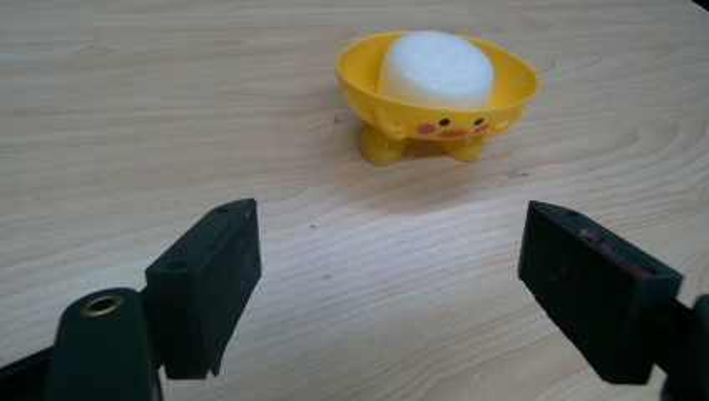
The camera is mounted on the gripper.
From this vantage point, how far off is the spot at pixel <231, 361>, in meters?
0.158 m or so.
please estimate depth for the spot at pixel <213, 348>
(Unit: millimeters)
Roughly 71 mm.
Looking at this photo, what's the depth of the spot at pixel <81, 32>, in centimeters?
Estimated at 26.3 cm.
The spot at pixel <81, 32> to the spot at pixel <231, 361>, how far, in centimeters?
The distance is about 26.4 cm.
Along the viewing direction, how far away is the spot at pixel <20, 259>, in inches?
6.6 in from the camera.
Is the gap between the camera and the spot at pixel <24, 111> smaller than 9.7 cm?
no
